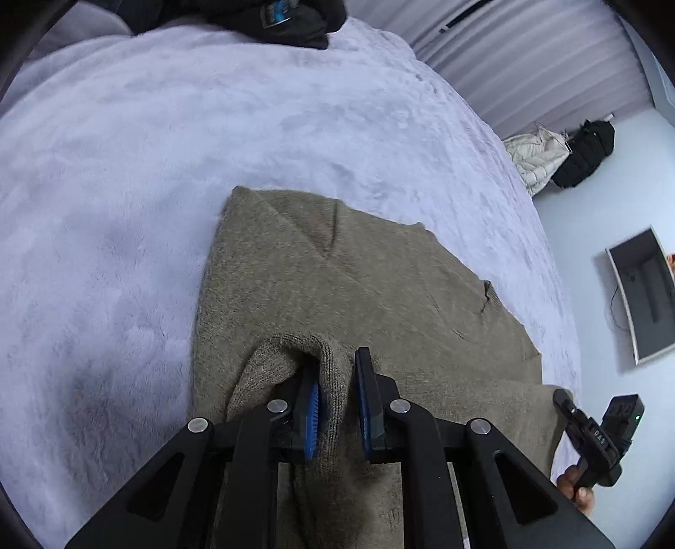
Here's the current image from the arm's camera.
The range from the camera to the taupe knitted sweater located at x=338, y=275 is 174 millimeters.
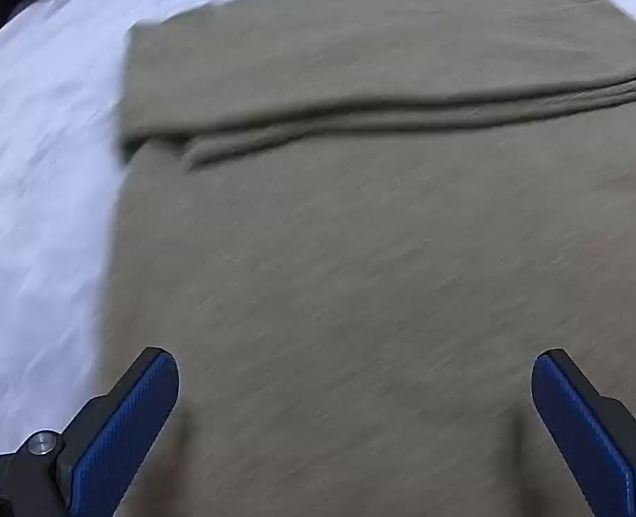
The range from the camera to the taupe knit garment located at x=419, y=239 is 170 millimeters.
